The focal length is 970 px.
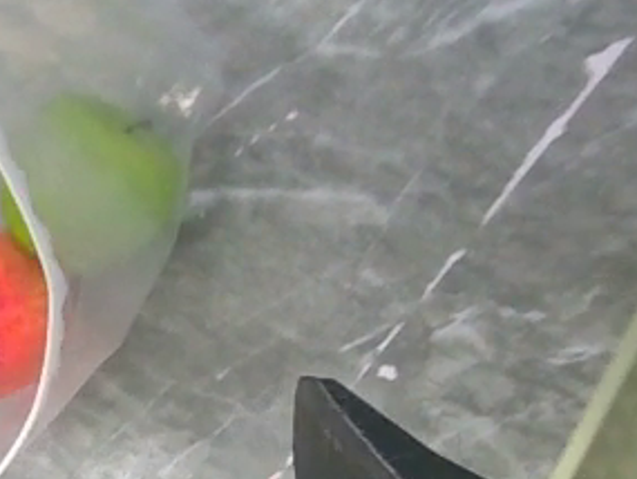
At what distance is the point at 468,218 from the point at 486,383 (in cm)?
7.3

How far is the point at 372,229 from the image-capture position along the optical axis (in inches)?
17.86

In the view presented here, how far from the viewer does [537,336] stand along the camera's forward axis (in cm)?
43.4

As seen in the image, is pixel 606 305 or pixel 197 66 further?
pixel 197 66

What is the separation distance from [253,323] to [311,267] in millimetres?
37

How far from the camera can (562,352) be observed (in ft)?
1.415

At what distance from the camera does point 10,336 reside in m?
0.407

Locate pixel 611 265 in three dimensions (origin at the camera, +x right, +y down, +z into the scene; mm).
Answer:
(119, 11, 434)

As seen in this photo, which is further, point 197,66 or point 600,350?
point 197,66

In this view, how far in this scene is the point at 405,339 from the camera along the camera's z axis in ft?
1.451

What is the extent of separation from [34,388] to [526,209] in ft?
0.766

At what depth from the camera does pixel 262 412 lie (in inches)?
17.57

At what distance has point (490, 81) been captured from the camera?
45.7 cm

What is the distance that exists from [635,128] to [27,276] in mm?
268

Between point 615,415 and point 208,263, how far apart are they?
187 millimetres

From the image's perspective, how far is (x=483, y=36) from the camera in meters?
0.461

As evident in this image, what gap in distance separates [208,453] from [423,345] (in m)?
0.109

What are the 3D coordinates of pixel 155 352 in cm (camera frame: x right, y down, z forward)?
(-7.9, 5.4, 46.0)

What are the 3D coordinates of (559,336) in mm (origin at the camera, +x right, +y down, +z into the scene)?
(99, 41, 432)

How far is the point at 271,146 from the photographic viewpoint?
469 mm

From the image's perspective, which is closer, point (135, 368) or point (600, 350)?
point (600, 350)
